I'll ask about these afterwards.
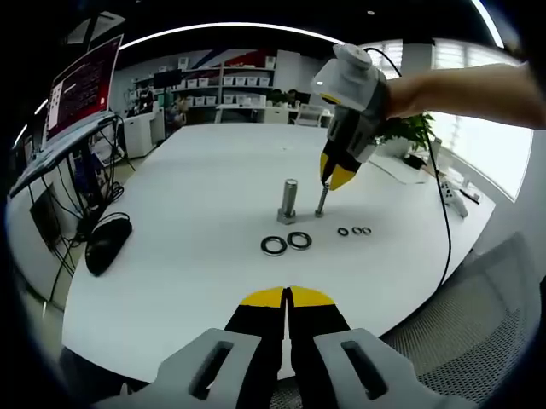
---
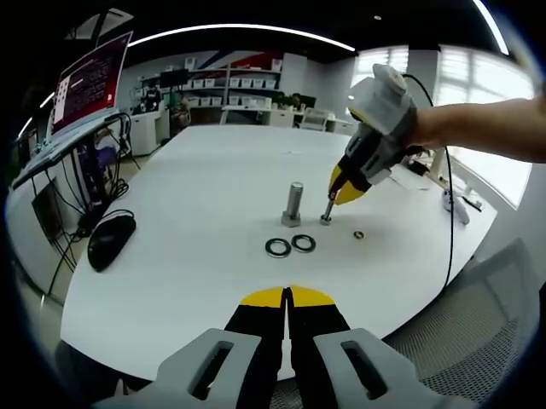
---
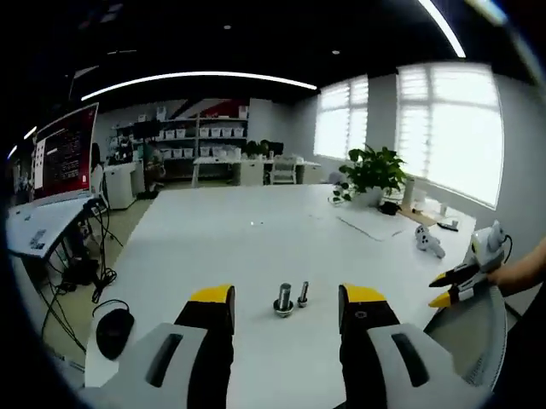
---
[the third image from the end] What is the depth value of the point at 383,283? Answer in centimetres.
19.9 cm
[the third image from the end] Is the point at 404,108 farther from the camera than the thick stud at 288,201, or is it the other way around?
the thick stud at 288,201
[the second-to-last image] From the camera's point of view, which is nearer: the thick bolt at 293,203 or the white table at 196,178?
the thick bolt
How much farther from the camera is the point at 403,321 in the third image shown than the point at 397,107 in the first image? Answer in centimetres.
8.3 cm
